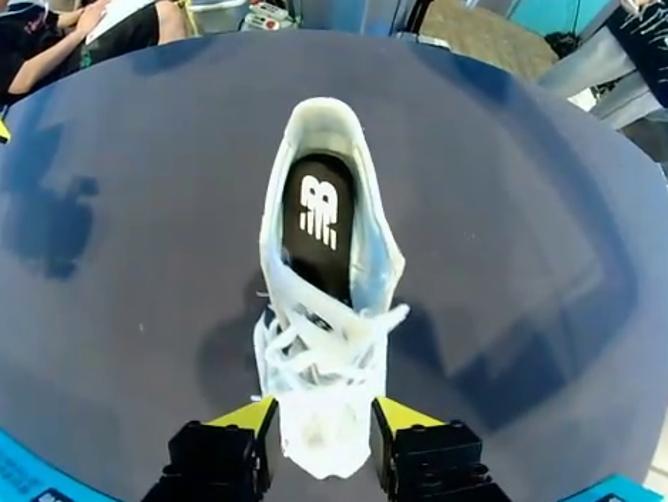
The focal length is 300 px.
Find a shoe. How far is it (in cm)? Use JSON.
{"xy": [331, 258], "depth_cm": 23.3}
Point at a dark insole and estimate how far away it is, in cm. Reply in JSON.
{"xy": [318, 198], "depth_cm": 23.2}
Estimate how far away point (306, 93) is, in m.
0.292
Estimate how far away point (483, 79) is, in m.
0.305
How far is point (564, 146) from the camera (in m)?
0.303
